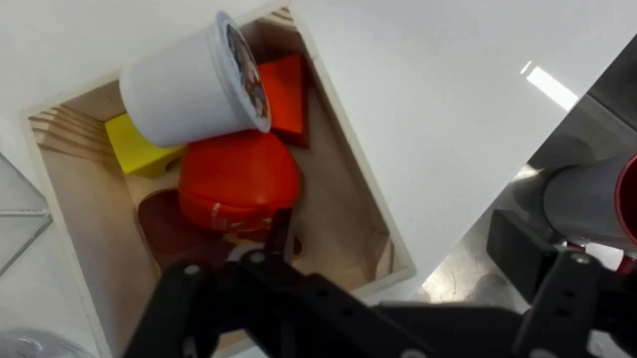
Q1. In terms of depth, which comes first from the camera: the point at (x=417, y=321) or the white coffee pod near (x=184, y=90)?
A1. The point at (x=417, y=321), it seems.

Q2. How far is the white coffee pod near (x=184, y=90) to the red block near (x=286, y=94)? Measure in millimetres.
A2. 52 mm or so.

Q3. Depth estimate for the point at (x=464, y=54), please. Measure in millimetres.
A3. About 219 mm from the camera.

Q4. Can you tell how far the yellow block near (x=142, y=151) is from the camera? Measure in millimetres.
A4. Its depth is about 184 mm.

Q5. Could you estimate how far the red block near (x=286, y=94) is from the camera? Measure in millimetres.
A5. I'd estimate 175 mm.

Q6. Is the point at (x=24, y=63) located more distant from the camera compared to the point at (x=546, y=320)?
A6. Yes

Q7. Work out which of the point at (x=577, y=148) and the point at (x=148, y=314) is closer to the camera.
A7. The point at (x=148, y=314) is in front.

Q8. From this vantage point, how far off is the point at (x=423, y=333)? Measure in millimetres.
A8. Around 84 mm.

